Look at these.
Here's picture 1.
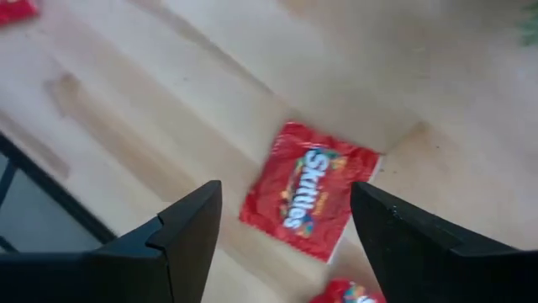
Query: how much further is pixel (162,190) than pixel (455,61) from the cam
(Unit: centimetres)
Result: 7.0 centimetres
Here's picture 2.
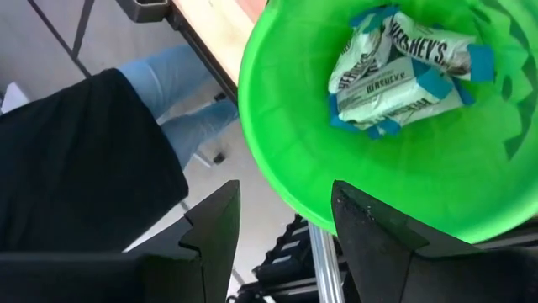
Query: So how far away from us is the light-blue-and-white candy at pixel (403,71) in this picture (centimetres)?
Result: 20.7 centimetres
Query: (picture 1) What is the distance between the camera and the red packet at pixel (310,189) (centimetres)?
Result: 17.9 centimetres
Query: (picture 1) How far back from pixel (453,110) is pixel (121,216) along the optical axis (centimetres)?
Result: 8.2 centimetres
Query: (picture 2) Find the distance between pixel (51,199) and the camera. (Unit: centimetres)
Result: 46.1 centimetres
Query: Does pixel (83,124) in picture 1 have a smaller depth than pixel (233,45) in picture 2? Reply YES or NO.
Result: YES
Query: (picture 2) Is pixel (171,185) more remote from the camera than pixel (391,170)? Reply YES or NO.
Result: YES
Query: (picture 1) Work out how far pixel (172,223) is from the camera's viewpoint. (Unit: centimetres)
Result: 7.1 centimetres
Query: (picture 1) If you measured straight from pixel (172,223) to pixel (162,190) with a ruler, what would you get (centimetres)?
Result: 15.9 centimetres
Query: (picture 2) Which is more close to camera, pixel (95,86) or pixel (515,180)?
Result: pixel (515,180)
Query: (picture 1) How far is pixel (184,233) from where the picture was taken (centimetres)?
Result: 6.9 centimetres
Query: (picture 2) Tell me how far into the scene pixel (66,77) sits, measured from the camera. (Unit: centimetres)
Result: 231.0 centimetres
